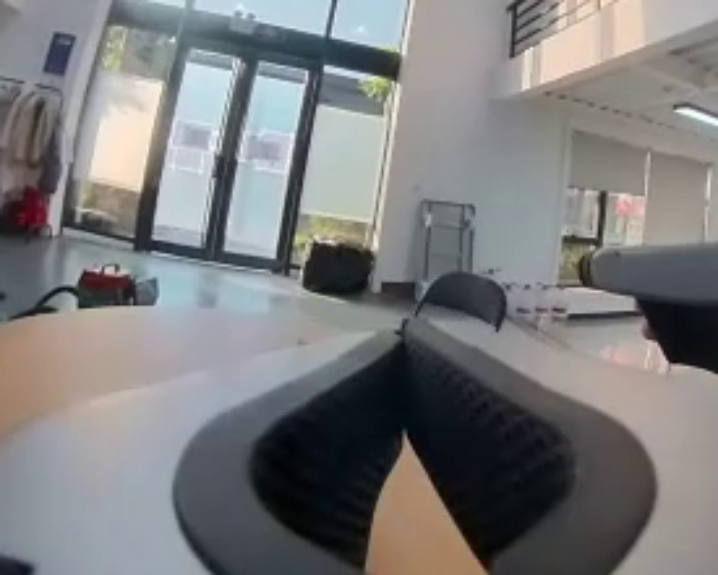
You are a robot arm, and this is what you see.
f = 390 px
Query: Determine whether the surface at (108, 210) or the surface at (708, 79) is closer to the camera.
Result: The surface at (708, 79).
Query: I want to know how far the surface at (492, 121) is from the camera. No need to be exact.
Result: 382 cm.
Query: Taking 700 cm as the threshold, is the surface at (458, 254) beyond it from the camera? (Y/N)
Result: N.
Query: I want to know how far the surface at (330, 56) is from the camera. No need to be exact.
Result: 359 cm.
